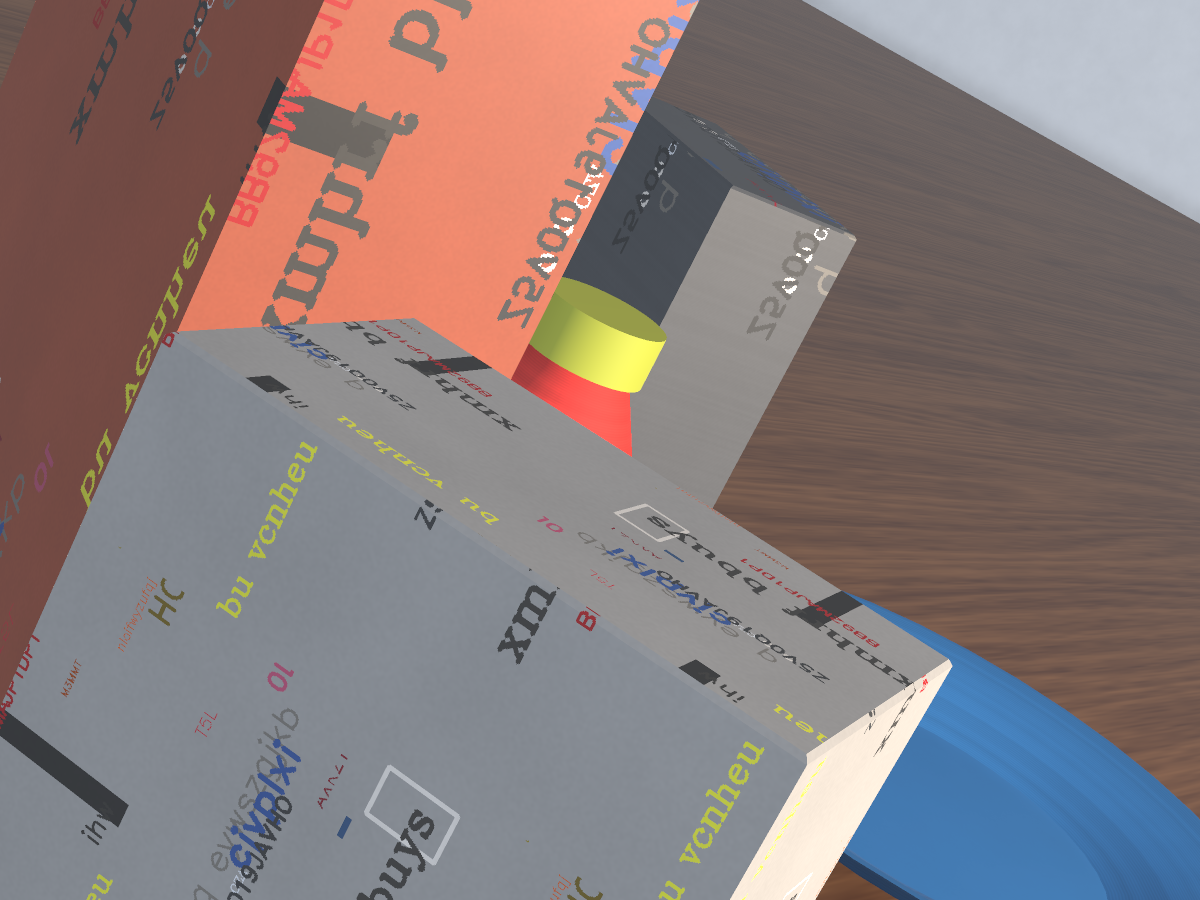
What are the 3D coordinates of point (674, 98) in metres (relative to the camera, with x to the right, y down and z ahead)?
(0.071, -0.335, 2.046)

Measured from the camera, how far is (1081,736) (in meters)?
0.772

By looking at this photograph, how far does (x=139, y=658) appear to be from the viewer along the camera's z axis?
27.5 cm

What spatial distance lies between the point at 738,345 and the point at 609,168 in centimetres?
18.7

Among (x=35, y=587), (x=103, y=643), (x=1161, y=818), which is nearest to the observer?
(x=103, y=643)

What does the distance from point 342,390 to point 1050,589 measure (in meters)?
0.793

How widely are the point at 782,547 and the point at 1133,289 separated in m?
1.632

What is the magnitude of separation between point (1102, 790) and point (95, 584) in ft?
1.773

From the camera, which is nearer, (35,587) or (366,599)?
(366,599)

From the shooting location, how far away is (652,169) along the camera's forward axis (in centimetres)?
56.5

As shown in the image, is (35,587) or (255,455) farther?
(35,587)

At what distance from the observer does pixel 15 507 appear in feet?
1.294

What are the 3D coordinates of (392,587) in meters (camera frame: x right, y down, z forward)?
(-0.025, 0.017, 0.259)

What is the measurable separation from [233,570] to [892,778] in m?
0.459

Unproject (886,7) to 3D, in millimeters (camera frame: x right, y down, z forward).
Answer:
(587, -907, 4396)

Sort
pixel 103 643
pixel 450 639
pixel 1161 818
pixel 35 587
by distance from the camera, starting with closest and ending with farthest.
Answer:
1. pixel 450 639
2. pixel 103 643
3. pixel 35 587
4. pixel 1161 818

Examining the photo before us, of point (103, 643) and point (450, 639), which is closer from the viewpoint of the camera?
point (450, 639)

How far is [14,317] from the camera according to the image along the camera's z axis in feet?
1.388

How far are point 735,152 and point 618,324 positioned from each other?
130mm

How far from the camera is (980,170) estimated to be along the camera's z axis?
2.867 metres

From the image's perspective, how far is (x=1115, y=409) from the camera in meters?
1.600

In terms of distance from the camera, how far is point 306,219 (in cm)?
35.0

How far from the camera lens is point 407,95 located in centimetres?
34.7
